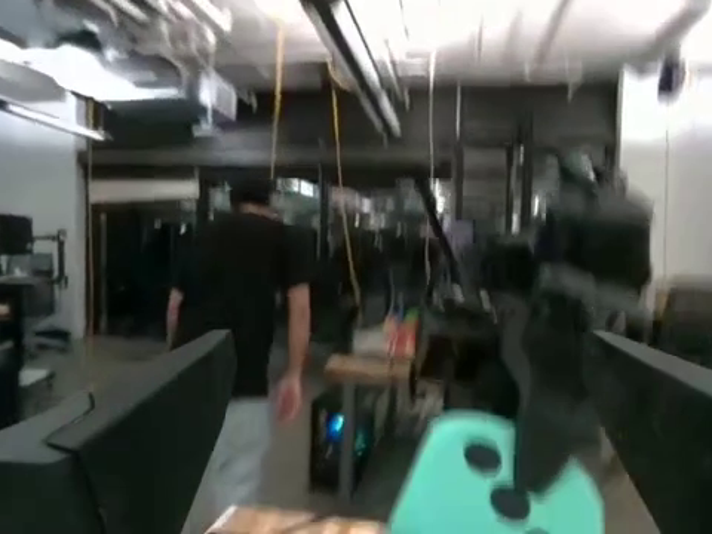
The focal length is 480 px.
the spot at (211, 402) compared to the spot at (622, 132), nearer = The spot at (211, 402).
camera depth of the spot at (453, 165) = 4.77 meters.
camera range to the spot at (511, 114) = 4.63 meters.
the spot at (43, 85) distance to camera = 4.63 meters.
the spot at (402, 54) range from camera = 4.20 meters.
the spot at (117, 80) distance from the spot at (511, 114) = 3.72 meters.
